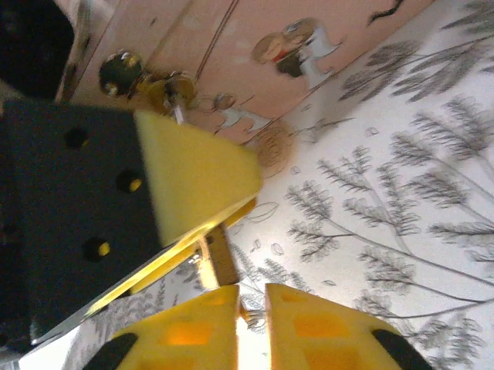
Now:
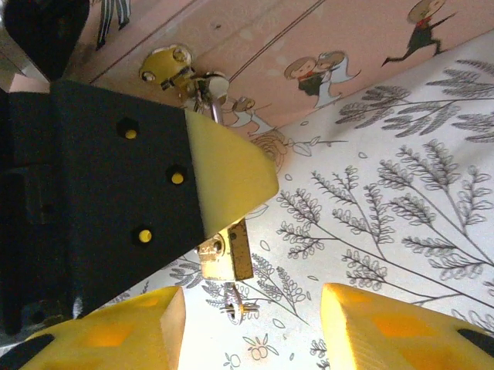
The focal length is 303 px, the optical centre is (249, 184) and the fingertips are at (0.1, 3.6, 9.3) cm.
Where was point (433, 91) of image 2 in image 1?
[451, 34]
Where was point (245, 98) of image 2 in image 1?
[222, 93]
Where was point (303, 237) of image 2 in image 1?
[316, 235]
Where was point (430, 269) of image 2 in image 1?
[471, 263]
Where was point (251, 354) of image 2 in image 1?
out of view
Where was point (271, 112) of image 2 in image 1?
[261, 104]
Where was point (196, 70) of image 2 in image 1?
[153, 73]
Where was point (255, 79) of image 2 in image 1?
[222, 71]
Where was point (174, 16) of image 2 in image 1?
[109, 22]
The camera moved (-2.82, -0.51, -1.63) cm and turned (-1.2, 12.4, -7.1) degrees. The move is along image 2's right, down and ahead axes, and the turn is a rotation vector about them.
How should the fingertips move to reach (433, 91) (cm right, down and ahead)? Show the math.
Same point in image 1: (451, 34)
Lens distortion: small
With the camera's turn undone = (451, 34) rotated by (1.2, -12.4, 7.1) degrees = (383, 63)
Parallax in x = 383 - 433 = -50 px
Pixels from centre = 383 - 249 = 134 px
Depth = (focal length · move right - pixels from centre · move ahead) / parallax = (303 · (-2.82) - 134 · (-1.63)) / (-50) = (-854.46 - (-218.42)) / (-50) = -636.04 / (-50) = 12.7 cm
Right of the camera = (x - centre x) · depth / focal length = (433 - 249) · 12.7 / 303 = 7.7 cm
Down from the camera = (y - centre y) · depth / focal length = (91 - 184) · 12.7 / 303 = -3.9 cm
From the fingertips = (right, down, depth) - fingertips = (7.7, -3.9, 12.7) - (0.1, 3.6, 9.3) = (7.6, -7.5, 3.4) cm
If I closed now, would that point be between the fingertips? no
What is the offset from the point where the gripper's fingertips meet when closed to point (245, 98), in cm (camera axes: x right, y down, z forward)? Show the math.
Same point in image 1: (222, 93)
Lens distortion: small
With the camera's turn undone = (222, 93) rotated by (1.2, -12.4, 7.1) degrees = (166, 75)
Parallax in x = 166 - 245 = -79 px
Pixels from centre = 166 - 249 = -83 px
Depth = (focal length · move right - pixels from centre · move ahead) / parallax = (303 · (-2.82) - (-83) · (-1.63)) / (-79) = (-854.46 - 135.29) / (-79) = -989.75 / (-79) = 12.5 cm
Right of the camera = (x - centre x) · depth / focal length = (245 - 249) · 12.5 / 303 = -0.2 cm
Down from the camera = (y - centre y) · depth / focal length = (98 - 184) · 12.5 / 303 = -3.5 cm
From the fingertips = (right, down, depth) - fingertips = (-0.2, -3.5, 12.5) - (0.1, 3.6, 9.3) = (-0.3, -7.1, 3.2) cm
If I closed now, would that point be between the fingertips? no
